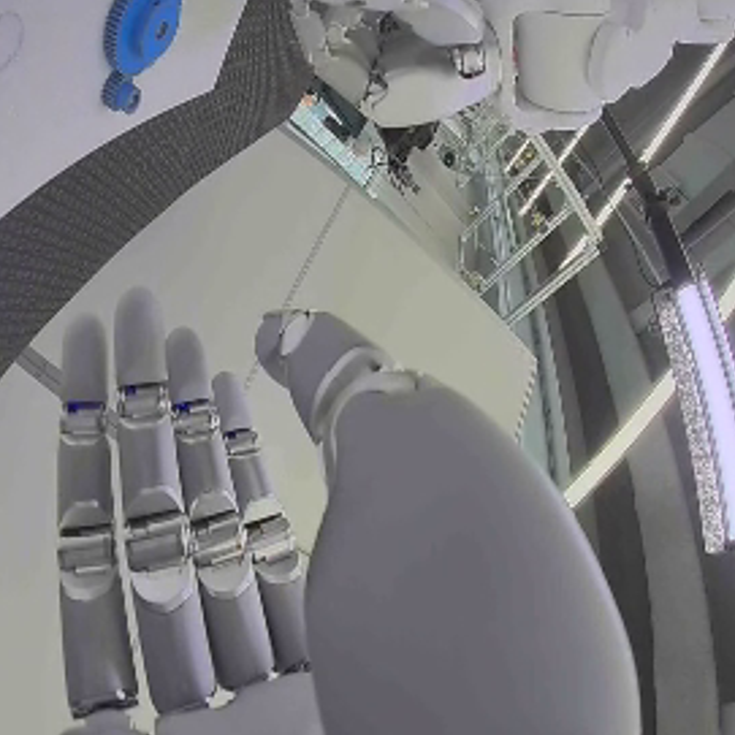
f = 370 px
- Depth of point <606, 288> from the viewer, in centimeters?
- ~279.7 centimeters.
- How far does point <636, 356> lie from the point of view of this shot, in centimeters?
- ~228.4 centimeters.
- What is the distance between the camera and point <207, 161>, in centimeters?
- ~45.8 centimeters.
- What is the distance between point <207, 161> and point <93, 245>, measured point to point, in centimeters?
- ~22.1 centimeters.
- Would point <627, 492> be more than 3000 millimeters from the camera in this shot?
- No.
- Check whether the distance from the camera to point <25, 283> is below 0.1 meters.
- No.
